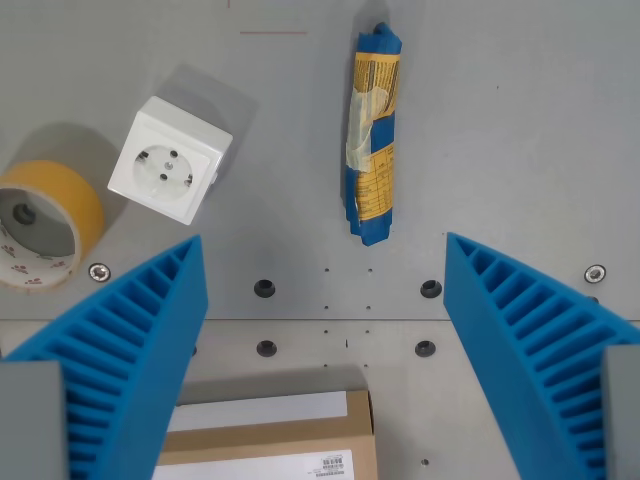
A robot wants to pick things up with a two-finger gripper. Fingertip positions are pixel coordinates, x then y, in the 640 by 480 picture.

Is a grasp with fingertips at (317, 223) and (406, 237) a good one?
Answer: No

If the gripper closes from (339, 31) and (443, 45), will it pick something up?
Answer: No

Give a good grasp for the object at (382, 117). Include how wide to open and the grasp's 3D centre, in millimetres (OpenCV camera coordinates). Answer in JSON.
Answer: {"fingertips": [[331, 137], [407, 136]], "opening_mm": 56, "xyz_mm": [34, -81, 445]}

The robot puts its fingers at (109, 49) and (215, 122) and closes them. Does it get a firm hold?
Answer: No

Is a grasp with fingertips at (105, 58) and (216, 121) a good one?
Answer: No

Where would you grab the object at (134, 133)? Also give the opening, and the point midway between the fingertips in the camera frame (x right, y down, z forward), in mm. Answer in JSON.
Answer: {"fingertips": [[116, 132], [225, 184]], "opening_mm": 84, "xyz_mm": [-109, -63, 438]}

